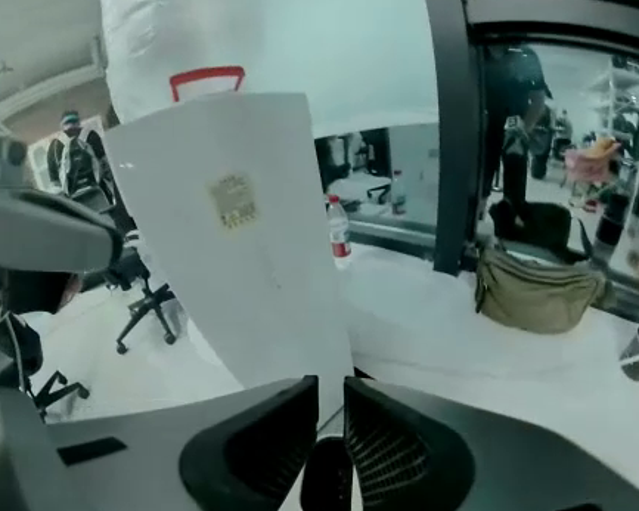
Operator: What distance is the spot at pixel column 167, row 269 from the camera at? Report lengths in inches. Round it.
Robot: Close to 10in.
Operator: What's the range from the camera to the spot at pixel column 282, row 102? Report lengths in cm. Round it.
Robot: Approximately 29cm.
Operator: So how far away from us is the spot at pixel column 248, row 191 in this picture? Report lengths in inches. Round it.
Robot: I'd estimate 12in.
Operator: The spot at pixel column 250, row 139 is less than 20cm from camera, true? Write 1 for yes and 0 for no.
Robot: 0
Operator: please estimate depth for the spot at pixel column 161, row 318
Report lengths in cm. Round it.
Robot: Roughly 114cm.
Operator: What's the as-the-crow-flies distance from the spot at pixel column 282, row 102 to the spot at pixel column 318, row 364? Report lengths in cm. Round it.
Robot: They're about 52cm apart.
